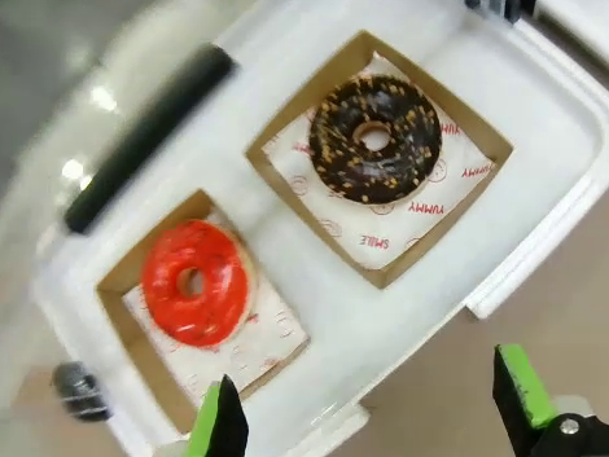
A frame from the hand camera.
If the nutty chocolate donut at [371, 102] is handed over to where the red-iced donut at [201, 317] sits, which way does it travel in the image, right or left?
left
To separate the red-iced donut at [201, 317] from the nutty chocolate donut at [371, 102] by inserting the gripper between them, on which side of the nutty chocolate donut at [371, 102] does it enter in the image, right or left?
left
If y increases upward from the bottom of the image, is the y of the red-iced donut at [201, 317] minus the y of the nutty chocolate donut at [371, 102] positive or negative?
negative
